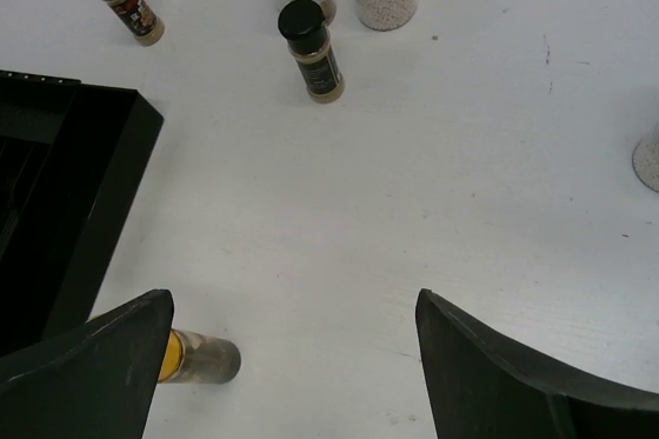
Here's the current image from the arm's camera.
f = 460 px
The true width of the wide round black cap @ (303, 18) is 0.039m.
